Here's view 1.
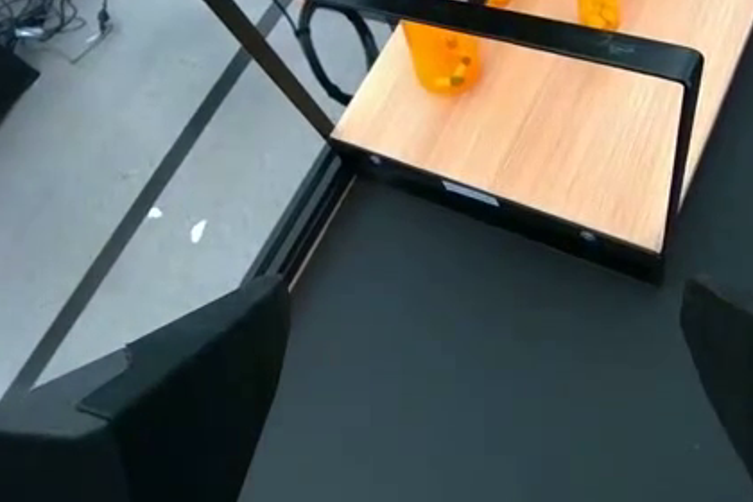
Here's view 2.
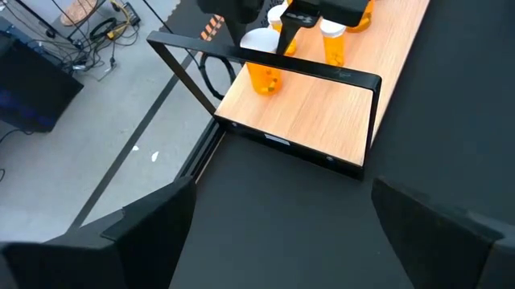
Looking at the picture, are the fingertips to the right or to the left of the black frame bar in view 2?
Left.
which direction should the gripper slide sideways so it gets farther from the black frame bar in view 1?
Left.
